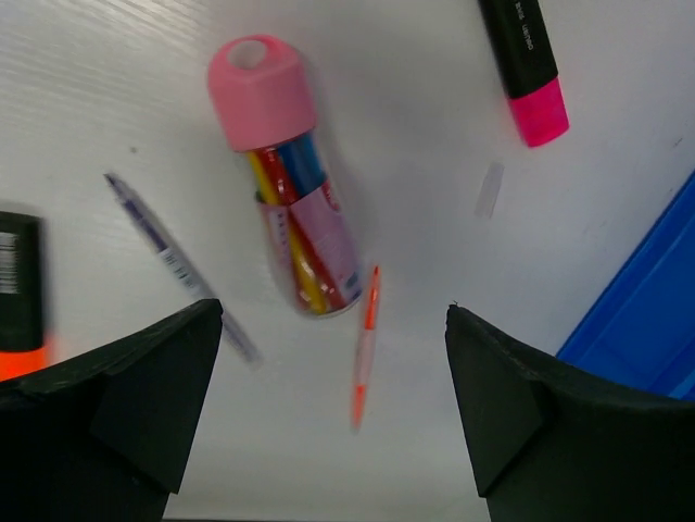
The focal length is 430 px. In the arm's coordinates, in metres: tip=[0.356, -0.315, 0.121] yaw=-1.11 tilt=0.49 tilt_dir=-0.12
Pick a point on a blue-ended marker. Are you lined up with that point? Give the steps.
Blue-ended marker: at (136, 209)
Going straight down, the gripper lands at: (299, 243)
Offset right in the image ≈ -0.076 m
Offset up in the image ≈ 0.009 m
Image right, in the arm's axes = (cos(yaw), sin(yaw)) = (cos(-1.11), sin(-1.11)) = (0.445, -0.896)
Image up, in the arm's axes = (-sin(yaw), cos(yaw)) = (0.896, 0.445)
Move = offset right × image right + offset up × image up = -0.076 × (0.445, -0.896) + 0.009 × (0.896, 0.445) = (-0.026, 0.072) m
Goal = tip + move = (0.356, -0.315) + (-0.026, 0.072) = (0.330, -0.243) m
Length of the move = √((-0.026)² + 0.072²) = 0.077 m
Lined up (within 0.02 m)? 0.077 ≥ 0.02, so no
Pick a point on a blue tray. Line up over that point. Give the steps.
Blue tray: at (633, 339)
Going straight down, the gripper lands at: (299, 243)
Offset right in the image ≈ 0.234 m
Offset up in the image ≈ -0.102 m
Image right, in the arm's axes = (cos(yaw), sin(yaw)) = (cos(-1.11), sin(-1.11)) = (0.445, -0.896)
Image up, in the arm's axes = (-sin(yaw), cos(yaw)) = (0.896, 0.445)
Move = offset right × image right + offset up × image up = 0.234 × (0.445, -0.896) + (-0.102) × (0.896, 0.445) = (0.013, -0.255) m
Goal = tip + move = (0.356, -0.315) + (0.013, -0.255) = (0.369, -0.570) m
Length of the move = √(0.013² + (-0.255)²) = 0.255 m
Lined up before moving (within 0.02 m)? 0.255 ≥ 0.02, so no
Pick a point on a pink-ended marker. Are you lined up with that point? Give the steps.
Pink-ended marker: at (515, 22)
Going straight down, the gripper lands at: (299, 243)
Offset right in the image ≈ 0.115 m
Offset up in the image ≈ 0.094 m
Image right, in the arm's axes = (cos(yaw), sin(yaw)) = (cos(-1.11), sin(-1.11)) = (0.445, -0.896)
Image up, in the arm's axes = (-sin(yaw), cos(yaw)) = (0.896, 0.445)
Move = offset right × image right + offset up × image up = 0.115 × (0.445, -0.896) + 0.094 × (0.896, 0.445) = (0.135, -0.061) m
Goal = tip + move = (0.356, -0.315) + (0.135, -0.061) = (0.491, -0.376) m
Length of the move = √(0.135² + (-0.061)²) = 0.148 m
Lined up (within 0.02 m)? 0.148 ≥ 0.02, so no
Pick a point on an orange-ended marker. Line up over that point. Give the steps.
Orange-ended marker: at (367, 336)
Going straight down, the gripper lands at: (299, 243)
Offset right in the image ≈ 0.049 m
Offset up in the image ≈ -0.095 m
Image right, in the arm's axes = (cos(yaw), sin(yaw)) = (cos(-1.11), sin(-1.11)) = (0.445, -0.896)
Image up, in the arm's axes = (-sin(yaw), cos(yaw)) = (0.896, 0.445)
Move = offset right × image right + offset up × image up = 0.049 × (0.445, -0.896) + (-0.095) × (0.896, 0.445) = (-0.063, -0.086) m
Goal = tip + move = (0.356, -0.315) + (-0.063, -0.086) = (0.293, -0.401) m
Length of the move = √((-0.063)² + (-0.086)²) = 0.107 m
Lined up before moving (within 0.02 m)? 0.107 ≥ 0.02, so no
